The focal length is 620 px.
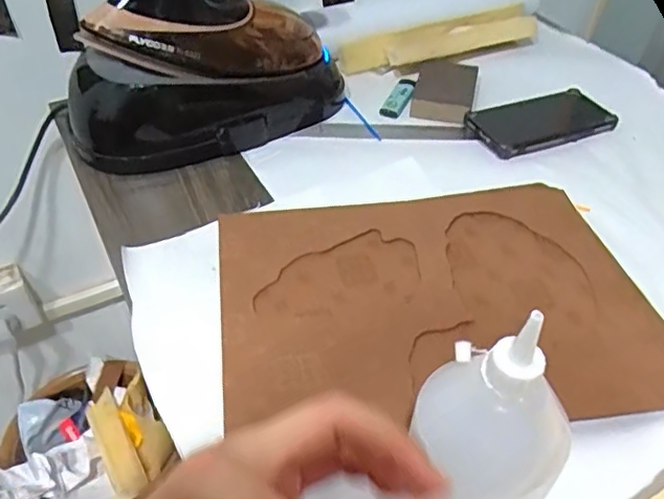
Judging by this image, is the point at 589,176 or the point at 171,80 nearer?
the point at 171,80

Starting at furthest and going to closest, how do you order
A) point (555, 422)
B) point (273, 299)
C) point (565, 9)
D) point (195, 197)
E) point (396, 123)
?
1. point (565, 9)
2. point (396, 123)
3. point (195, 197)
4. point (273, 299)
5. point (555, 422)

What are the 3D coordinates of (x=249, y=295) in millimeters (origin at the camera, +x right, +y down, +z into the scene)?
(-67, 37, 498)

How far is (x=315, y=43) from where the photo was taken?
2.219 ft

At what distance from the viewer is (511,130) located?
0.684 m

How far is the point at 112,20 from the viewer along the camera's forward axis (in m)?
0.571

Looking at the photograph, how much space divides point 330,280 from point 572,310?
20.0 centimetres

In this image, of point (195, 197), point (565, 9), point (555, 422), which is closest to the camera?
point (555, 422)

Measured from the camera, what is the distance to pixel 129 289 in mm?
520

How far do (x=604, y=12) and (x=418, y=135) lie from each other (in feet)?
1.819

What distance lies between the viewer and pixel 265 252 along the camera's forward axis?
1.768 feet

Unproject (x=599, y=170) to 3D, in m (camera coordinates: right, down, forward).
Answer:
(0.289, -0.086, 0.666)

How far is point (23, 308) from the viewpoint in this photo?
823mm

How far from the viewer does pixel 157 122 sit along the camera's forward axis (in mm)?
662

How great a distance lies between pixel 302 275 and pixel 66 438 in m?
0.646

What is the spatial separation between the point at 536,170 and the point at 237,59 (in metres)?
0.334

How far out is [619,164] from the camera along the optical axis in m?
0.678

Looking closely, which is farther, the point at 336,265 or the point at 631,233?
the point at 631,233

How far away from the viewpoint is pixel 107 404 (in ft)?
3.171

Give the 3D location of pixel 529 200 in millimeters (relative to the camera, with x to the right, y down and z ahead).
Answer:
(192, -47, 600)

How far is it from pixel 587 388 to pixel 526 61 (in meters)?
0.485

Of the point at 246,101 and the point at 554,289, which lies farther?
the point at 246,101

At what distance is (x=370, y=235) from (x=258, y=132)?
0.194 m
